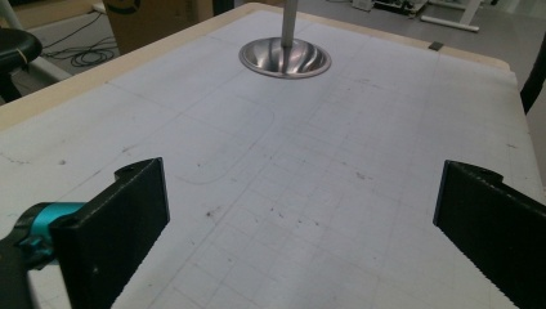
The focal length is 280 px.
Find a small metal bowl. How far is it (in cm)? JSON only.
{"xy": [300, 61], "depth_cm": 43.1}
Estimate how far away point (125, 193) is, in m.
0.072
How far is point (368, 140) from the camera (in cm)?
31.5
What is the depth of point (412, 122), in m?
0.346
